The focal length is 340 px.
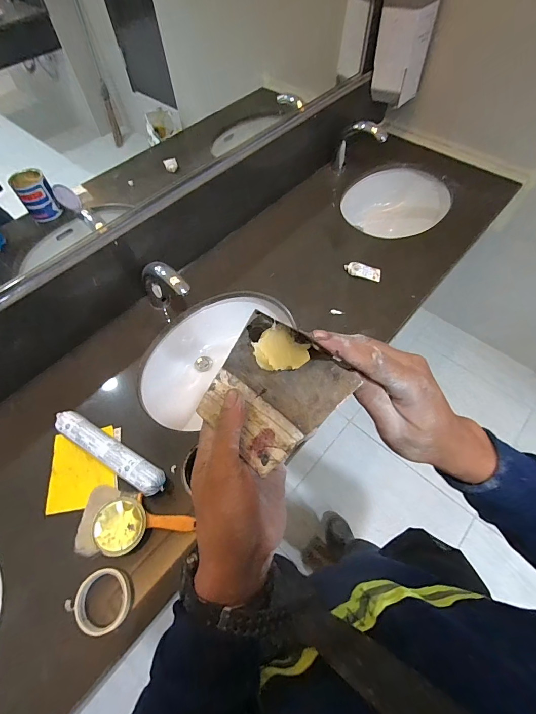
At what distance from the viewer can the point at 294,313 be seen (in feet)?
2.972

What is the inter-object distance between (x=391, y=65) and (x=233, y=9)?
94.2cm

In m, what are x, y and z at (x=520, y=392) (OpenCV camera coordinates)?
(1.220, 0.173, 1.637)

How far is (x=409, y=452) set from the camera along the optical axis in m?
0.279

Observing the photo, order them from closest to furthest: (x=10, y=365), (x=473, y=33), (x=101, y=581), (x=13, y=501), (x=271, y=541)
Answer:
(x=271, y=541) → (x=101, y=581) → (x=13, y=501) → (x=10, y=365) → (x=473, y=33)

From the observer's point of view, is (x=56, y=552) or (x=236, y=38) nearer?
(x=56, y=552)

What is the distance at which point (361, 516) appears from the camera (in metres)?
1.391

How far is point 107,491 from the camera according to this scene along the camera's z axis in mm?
654

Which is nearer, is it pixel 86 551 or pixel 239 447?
pixel 239 447

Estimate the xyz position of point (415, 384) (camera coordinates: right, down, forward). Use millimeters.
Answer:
(110, 20, 252)

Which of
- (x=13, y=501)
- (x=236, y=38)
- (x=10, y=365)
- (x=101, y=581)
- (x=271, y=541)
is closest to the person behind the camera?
(x=271, y=541)

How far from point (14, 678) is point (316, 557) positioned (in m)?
1.020

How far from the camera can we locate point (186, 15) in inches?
67.69

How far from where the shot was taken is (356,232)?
103.8cm

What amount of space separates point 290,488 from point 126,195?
1292 mm

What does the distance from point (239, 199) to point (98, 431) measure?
74.2 cm

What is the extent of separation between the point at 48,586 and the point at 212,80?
2328 millimetres

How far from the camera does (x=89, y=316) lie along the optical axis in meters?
0.844

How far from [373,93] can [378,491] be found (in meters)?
1.477

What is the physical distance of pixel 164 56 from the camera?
6.347ft

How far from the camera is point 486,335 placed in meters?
1.922

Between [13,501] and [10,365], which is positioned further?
[10,365]

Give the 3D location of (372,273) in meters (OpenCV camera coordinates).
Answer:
(0.293, -0.236, 0.950)
